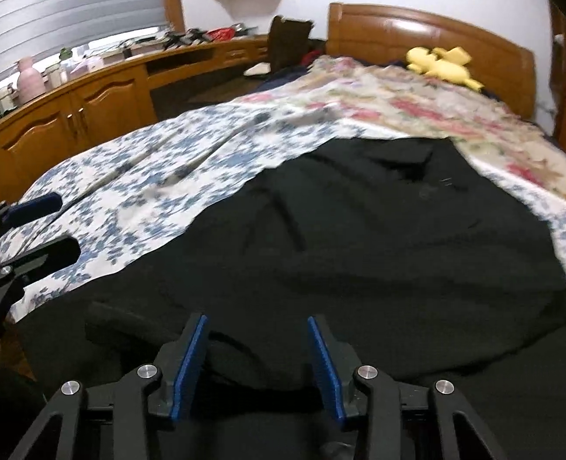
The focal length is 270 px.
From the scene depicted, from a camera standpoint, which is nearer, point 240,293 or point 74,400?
point 74,400

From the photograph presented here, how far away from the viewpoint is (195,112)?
2.178 feet

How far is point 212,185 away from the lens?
34.0 centimetres

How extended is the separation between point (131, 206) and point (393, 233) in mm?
303

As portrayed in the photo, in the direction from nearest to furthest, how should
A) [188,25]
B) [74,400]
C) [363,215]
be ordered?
[74,400] → [363,215] → [188,25]

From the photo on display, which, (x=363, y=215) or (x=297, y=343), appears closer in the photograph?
(x=297, y=343)

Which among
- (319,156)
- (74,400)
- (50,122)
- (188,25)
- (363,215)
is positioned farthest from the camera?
(188,25)

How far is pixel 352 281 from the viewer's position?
19.0cm

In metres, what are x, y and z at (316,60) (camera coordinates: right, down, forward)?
(0.198, -0.923, 1.288)

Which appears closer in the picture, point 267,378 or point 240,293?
point 267,378

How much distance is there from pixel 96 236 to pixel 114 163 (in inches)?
9.55

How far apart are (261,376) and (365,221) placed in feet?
0.598

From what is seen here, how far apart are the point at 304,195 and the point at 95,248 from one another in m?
0.227

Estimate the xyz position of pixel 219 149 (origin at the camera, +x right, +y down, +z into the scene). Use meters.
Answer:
(-0.103, -0.136, 0.439)

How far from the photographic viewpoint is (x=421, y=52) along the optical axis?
109.5 cm

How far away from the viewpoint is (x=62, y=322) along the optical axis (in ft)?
0.512

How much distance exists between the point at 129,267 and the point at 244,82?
140.9 cm

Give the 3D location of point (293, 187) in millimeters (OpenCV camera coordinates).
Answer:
(12, -45, 294)

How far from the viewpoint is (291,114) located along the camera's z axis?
54.1cm

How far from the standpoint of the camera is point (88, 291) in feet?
0.605

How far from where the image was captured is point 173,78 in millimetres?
1113

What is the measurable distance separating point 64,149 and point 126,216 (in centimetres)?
84.7

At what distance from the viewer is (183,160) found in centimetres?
41.8
